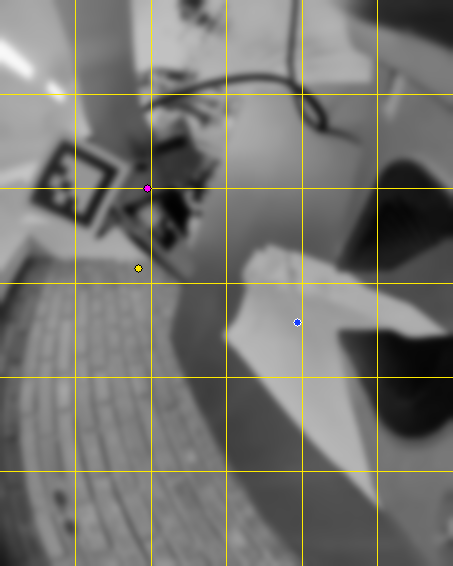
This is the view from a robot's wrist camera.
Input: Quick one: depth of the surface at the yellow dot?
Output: Somewhere near 1.023 metres.
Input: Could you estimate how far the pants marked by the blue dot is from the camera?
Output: I'd say 0.236 metres.
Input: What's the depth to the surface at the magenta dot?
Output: That's 0.140 metres.
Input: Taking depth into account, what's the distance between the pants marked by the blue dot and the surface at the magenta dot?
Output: It comes to 0.228 metres.
